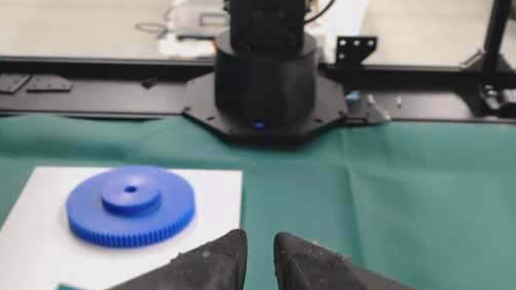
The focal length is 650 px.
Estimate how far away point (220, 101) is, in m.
0.741
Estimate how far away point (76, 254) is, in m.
0.537
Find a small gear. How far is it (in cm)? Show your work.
Position in the image: (131, 206)
Edge pixels: (68, 217), (194, 196)
Size in the image = √((194 − 68)² + (217 − 196)²) = 128 px
Real size ≈ 11.2 cm
Distance = focal length × real size / size in the image = 650 × 11.2 / 128 = 56.9 cm
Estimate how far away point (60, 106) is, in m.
0.786
